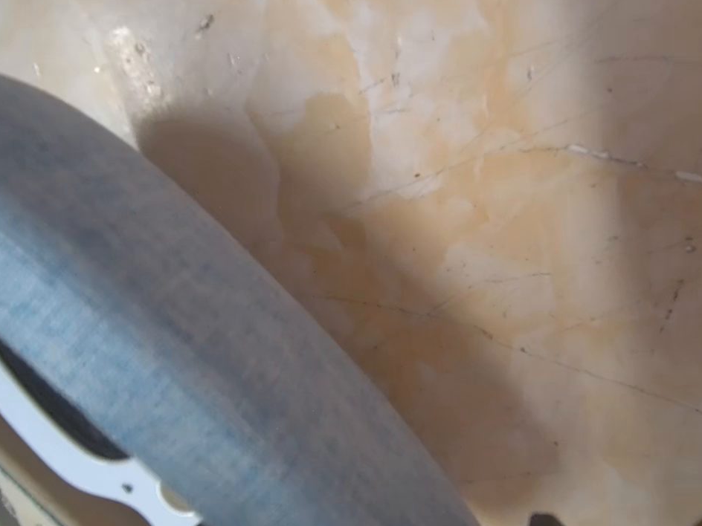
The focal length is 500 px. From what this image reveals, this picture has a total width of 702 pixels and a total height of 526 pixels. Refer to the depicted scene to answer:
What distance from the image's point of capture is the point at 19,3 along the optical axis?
0.128 meters

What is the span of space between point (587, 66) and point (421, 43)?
42mm

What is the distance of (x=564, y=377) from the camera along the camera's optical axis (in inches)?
5.47

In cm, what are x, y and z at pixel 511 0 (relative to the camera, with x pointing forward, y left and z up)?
(12.2, -3.9, 5.9)

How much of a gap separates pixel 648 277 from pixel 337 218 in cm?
8.5

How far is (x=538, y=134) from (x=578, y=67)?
0.017 meters

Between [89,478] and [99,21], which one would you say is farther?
[99,21]

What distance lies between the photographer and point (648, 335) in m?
0.135

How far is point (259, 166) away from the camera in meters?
0.132

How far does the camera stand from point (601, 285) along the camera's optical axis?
0.133 meters

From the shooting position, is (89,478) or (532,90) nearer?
(89,478)

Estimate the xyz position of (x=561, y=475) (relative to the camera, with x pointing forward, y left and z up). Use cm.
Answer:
(14.4, -6.3, -5.9)

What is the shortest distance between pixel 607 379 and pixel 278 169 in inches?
4.17

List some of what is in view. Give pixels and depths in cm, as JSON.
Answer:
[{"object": "desk", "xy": [578, 69], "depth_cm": 12.4}, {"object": "sunglasses", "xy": [122, 485], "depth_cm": 10.4}]

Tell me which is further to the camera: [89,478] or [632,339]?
[632,339]

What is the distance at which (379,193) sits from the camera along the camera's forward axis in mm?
132

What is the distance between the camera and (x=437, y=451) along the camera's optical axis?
14.5cm

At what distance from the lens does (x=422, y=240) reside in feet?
0.438
